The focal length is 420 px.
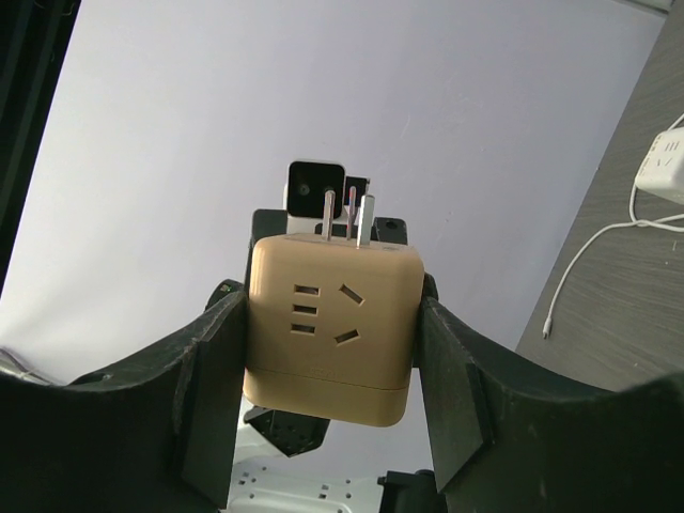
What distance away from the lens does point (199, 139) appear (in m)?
0.734

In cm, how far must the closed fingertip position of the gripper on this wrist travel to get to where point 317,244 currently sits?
2.9

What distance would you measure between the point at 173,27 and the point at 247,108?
7.53 inches

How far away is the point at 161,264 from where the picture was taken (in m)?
0.762

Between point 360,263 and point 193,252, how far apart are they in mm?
683

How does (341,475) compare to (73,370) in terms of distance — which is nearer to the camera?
(341,475)

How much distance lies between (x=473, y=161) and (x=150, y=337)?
666mm

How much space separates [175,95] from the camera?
73.0 centimetres

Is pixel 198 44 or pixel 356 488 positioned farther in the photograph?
pixel 198 44

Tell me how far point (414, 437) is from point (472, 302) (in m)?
0.264

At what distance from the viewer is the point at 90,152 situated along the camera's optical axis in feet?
2.469

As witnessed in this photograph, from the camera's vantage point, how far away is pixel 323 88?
2.352 ft

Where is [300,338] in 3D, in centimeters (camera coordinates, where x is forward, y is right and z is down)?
(13.0, -1.3, 2.6)

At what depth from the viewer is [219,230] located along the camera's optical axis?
74.3cm

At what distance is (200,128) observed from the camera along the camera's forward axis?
73.2cm

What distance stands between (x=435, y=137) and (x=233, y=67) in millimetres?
367

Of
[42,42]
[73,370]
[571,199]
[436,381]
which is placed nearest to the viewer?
[436,381]

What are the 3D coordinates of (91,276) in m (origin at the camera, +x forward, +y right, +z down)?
(0.784, -0.477, 0.038)

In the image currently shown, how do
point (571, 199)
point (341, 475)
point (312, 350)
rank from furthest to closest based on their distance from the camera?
point (341, 475) → point (571, 199) → point (312, 350)

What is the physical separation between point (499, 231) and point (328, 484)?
47.7 cm

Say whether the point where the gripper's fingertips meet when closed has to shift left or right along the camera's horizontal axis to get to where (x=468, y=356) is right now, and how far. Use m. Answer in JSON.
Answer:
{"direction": "right", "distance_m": 0.030}

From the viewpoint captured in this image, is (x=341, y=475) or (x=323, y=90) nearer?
(x=323, y=90)

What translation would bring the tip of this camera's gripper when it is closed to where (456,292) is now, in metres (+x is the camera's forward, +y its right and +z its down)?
(0.579, 0.200, 0.045)

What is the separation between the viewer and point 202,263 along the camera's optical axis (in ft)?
2.466

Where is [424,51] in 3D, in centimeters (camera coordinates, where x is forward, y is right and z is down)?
(69.6, 13.6, -34.2)

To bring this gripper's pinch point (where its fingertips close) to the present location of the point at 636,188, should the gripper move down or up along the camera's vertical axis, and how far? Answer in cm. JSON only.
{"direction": "up", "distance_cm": 9.8}

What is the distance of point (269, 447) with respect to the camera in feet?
1.243
